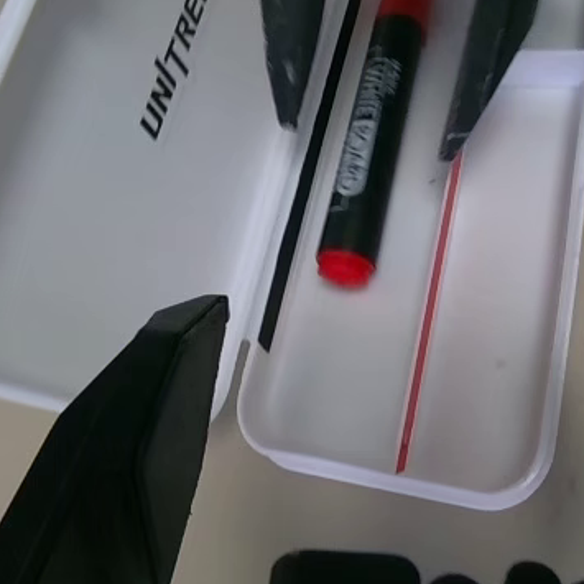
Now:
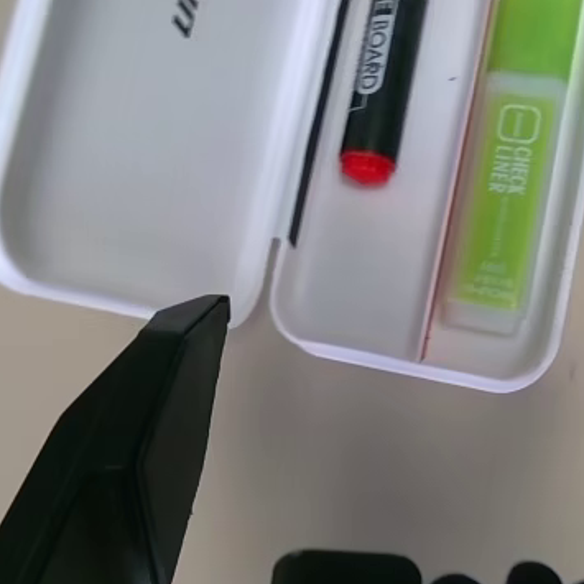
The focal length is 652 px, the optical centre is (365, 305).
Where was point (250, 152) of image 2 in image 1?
[222, 253]
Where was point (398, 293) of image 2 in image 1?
[375, 399]
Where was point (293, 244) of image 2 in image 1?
[265, 347]
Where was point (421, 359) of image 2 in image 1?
[400, 470]
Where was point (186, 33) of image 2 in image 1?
[154, 136]
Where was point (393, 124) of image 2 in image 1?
[370, 224]
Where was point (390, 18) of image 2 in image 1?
[372, 124]
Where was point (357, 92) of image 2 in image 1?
[338, 193]
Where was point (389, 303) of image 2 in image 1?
[365, 410]
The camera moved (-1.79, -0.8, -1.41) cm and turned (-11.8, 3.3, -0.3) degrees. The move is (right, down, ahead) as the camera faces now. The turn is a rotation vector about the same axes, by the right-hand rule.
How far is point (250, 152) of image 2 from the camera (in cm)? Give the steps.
In image 1: (222, 253)
Lens distortion: small
Without the rotation = (222, 253) rotated by (11.8, -3.3, 0.3) degrees = (176, 111)
Disparity in x = 176 - 250 = -74 px
Pixels from centre = 176 - 365 = -189 px
Depth = (focal length * move right - pixels from centre * move ahead) / disparity = (652 * (-1.79) - (-189) * (-1.41)) / (-74) = (-1167.08 - 266.49) / (-74) = -1433.57 / (-74) = 19.4 cm
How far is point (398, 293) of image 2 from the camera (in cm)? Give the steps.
In image 1: (375, 399)
Lens distortion: small
Without the rotation = (375, 399) rotated by (11.8, -3.3, 0.3) degrees = (337, 264)
Disparity in x = 337 - 398 = -61 px
Pixels from centre = 337 - 365 = -28 px
Depth = (focal length * move right - pixels from centre * move ahead) / disparity = (652 * (-1.79) - (-28) * (-1.41)) / (-61) = (-1167.08 - 39.48) / (-61) = -1206.56 / (-61) = 19.8 cm
